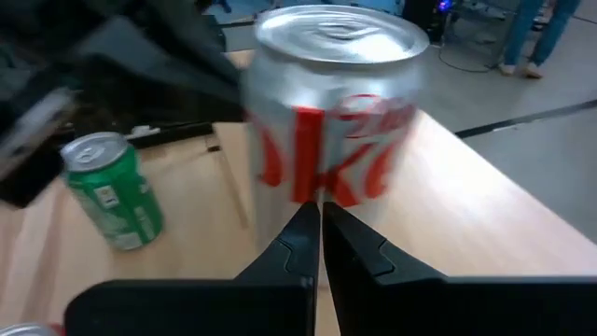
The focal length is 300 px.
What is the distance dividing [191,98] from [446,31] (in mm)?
3632

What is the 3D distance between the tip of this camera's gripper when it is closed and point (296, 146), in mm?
28

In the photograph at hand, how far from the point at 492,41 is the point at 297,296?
3775mm

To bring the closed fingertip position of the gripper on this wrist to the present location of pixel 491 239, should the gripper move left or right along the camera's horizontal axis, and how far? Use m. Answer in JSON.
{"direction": "right", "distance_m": 0.110}

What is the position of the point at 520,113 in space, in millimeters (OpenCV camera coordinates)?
(1627, -378, 2183)

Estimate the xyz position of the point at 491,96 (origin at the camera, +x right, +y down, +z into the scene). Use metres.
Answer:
(1.522, -0.540, 2.361)

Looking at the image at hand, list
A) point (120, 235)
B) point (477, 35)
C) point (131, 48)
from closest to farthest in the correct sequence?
point (131, 48) < point (120, 235) < point (477, 35)

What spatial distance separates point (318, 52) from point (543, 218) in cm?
19.9

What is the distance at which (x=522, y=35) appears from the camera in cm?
249.9

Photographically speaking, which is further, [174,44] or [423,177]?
[423,177]

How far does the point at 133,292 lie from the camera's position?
34mm

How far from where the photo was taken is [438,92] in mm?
2387

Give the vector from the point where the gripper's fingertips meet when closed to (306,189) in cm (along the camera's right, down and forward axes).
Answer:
(-0.7, -0.9, 1.3)

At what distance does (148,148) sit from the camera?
1.534ft

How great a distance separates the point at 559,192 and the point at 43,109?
2113 millimetres

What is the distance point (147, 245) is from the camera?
34.1 cm

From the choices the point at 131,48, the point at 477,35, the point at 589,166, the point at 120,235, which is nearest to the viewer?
the point at 131,48

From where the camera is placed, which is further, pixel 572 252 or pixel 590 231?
pixel 590 231

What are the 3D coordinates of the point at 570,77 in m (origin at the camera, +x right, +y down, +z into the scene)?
(2.395, -0.774, 2.630)

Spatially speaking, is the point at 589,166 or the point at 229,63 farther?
the point at 589,166

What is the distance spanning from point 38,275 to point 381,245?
1.268ft

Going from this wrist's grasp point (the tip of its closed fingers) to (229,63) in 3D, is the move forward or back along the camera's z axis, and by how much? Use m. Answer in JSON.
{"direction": "forward", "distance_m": 0.039}

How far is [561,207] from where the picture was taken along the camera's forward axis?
4.992 ft

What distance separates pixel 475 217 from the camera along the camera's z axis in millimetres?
200

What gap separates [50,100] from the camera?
0.431 ft

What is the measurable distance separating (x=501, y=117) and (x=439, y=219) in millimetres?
2408

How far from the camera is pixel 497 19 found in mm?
2971
